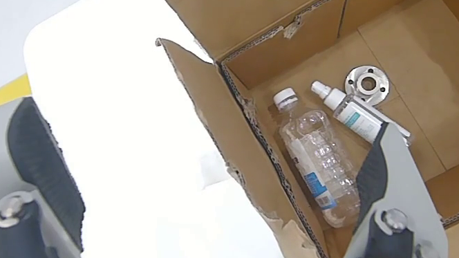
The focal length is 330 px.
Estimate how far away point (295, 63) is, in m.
0.477
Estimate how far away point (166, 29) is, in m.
0.548
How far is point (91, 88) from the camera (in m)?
0.572
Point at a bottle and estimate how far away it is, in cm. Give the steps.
Pixel: (316, 153)
Edges: (297, 169), (340, 146)
Apparent size = sqrt((340 - 297)^2 + (169 - 146)^2) = 49 px
Actual size: about 6.0 cm
Depth = focal length * actual size / apparent size = 330 * 6.0 / 49 = 40.4 cm
